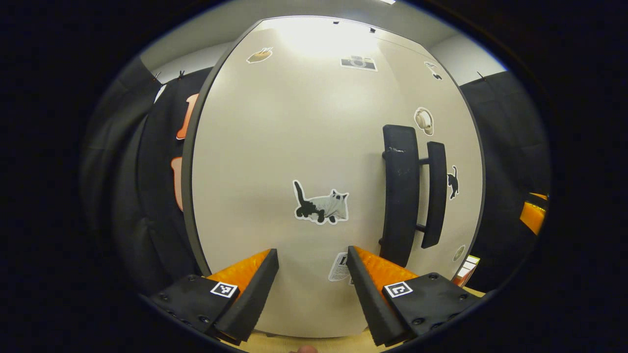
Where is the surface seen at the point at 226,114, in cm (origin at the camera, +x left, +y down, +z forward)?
(9.2, -7.8, 13.6)

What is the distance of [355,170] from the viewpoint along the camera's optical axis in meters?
0.136

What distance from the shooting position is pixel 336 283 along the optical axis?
0.435 feet

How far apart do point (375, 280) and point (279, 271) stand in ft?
0.329

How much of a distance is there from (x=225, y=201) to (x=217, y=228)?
3.6cm

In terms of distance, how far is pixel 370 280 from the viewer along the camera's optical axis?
7.5 centimetres

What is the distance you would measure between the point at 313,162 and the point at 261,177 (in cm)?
4.8

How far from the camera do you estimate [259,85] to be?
138mm

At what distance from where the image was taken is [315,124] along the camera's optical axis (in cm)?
13.7

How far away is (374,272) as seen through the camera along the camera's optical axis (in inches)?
3.38

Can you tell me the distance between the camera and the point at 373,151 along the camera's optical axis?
0.136m

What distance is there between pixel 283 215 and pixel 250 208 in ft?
0.103

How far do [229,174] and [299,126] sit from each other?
0.274ft

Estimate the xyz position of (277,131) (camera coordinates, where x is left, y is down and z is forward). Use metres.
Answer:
(0.033, -0.050, 0.136)

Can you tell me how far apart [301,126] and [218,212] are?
0.127m

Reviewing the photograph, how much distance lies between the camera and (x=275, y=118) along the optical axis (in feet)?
0.448

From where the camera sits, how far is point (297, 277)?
133 mm

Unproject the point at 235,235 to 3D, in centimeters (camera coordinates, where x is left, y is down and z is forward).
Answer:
(7.8, 6.5, 13.4)
